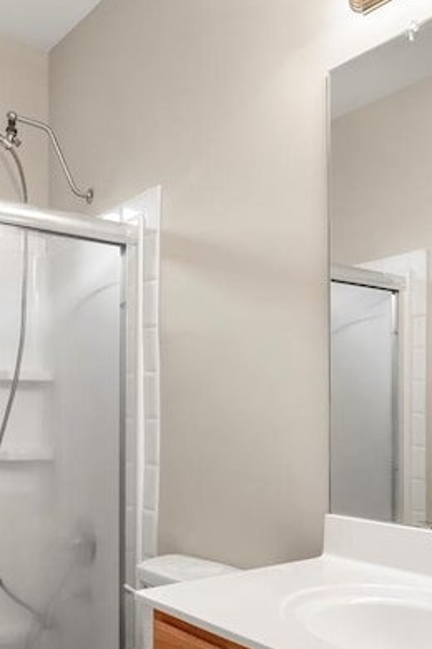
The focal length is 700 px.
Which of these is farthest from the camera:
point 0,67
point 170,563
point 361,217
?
point 0,67

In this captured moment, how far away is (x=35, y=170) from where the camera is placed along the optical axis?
2855 mm

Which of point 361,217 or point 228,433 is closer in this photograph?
point 361,217

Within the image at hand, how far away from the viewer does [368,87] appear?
1611mm

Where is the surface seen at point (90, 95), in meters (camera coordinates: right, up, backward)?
(-0.46, 0.79, -2.62)

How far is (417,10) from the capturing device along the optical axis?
1.53 m

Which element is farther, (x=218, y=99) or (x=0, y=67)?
(x=0, y=67)

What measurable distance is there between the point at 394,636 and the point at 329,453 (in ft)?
1.61

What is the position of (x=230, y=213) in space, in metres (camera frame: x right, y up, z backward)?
(0.03, 0.28, -1.96)

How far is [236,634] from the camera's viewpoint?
1.00 metres

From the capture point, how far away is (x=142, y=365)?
2.24m

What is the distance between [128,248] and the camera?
230 cm

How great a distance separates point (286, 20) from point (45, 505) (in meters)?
1.48

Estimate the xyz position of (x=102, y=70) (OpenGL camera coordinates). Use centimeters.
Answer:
(-40, 86, -257)

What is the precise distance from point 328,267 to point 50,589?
1.29 metres

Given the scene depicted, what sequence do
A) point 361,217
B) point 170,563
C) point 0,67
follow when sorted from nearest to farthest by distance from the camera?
point 361,217, point 170,563, point 0,67

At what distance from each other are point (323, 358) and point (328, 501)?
1.07ft

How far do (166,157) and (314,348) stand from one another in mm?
862

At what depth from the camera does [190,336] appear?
2.07 metres

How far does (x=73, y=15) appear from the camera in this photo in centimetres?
270

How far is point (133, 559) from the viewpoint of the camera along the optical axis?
2.19m

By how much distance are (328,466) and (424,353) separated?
0.34 m
